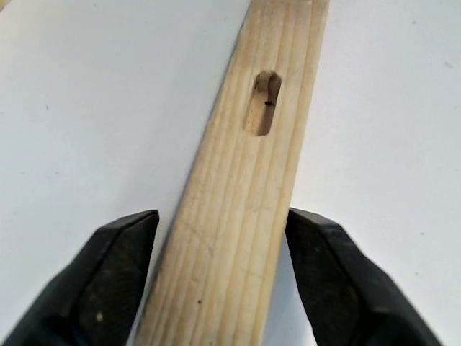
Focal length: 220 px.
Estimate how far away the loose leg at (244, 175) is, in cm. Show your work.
True size ≈ 4.3 cm
Edges: (194, 165), (293, 185)
Size in pixels = √((293 - 194)² + (185 - 165)²) = 101 px
Distance from the camera = focal length × true size / size in pixels = 220 × 4.3 / 101 = 9.4 cm
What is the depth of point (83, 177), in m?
0.12
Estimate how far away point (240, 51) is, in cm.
10.9
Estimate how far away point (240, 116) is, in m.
0.10
